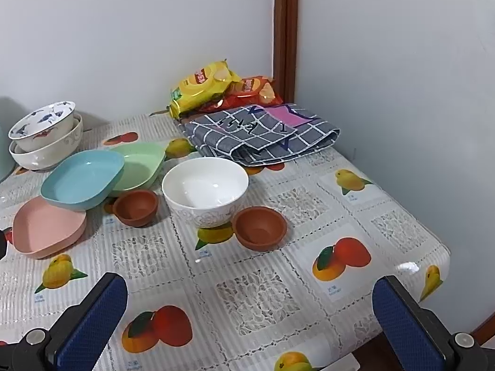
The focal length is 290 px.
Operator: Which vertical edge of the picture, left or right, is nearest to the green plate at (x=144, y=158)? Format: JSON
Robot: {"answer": "left"}
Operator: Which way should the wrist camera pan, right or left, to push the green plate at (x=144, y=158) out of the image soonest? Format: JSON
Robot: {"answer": "right"}
